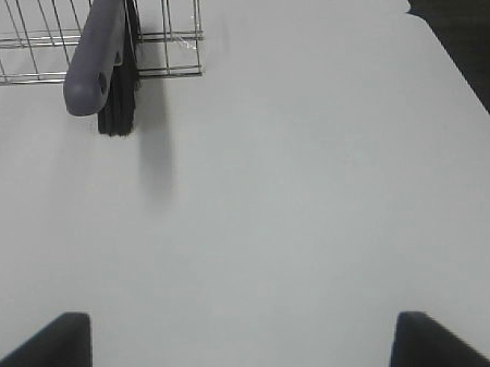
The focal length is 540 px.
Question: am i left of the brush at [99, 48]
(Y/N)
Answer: N

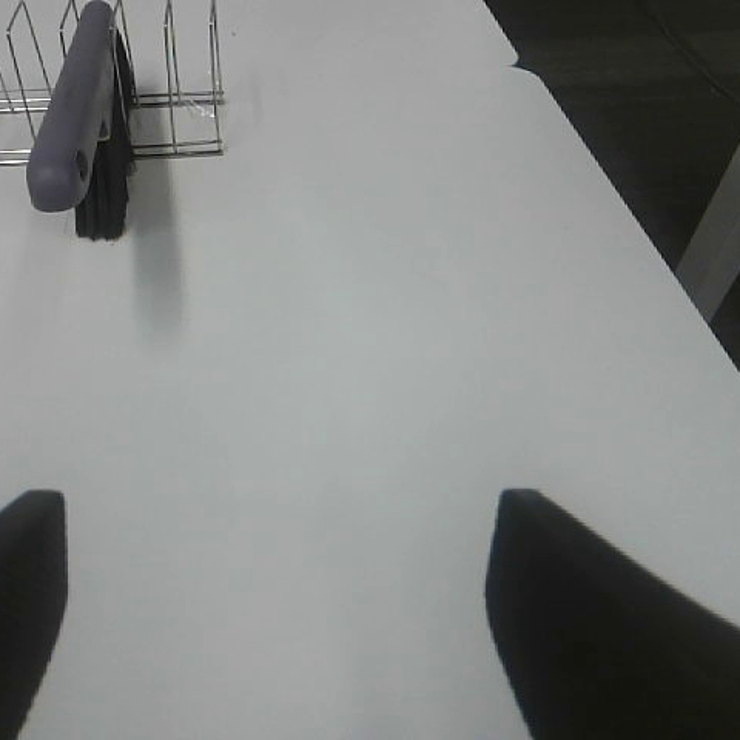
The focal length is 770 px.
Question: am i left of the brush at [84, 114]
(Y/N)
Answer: N

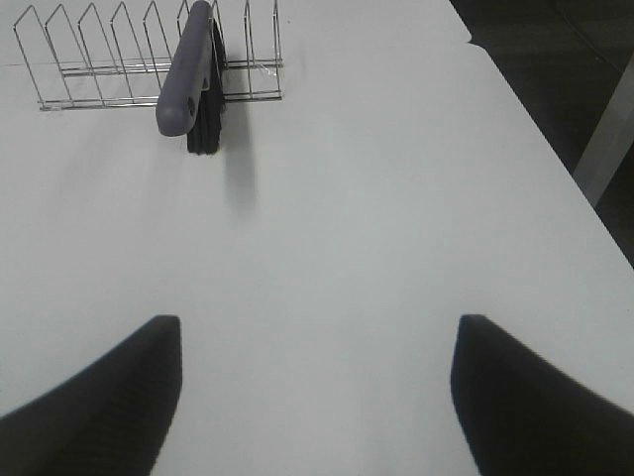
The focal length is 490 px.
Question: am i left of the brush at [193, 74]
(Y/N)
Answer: N

